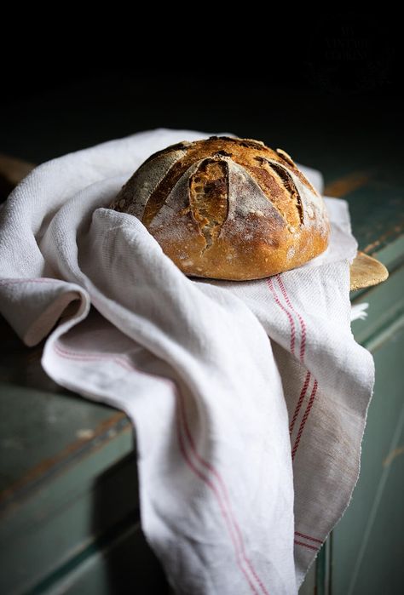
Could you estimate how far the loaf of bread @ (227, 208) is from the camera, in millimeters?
The camera is 984 mm from the loaf of bread @ (227, 208).
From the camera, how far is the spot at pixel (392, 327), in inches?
49 in.
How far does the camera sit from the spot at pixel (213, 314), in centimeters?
Roughly 89 cm.
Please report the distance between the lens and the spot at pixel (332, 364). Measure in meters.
Looks like 0.94 m.
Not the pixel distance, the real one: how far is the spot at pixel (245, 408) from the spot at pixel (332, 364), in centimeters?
Approximately 11 cm.
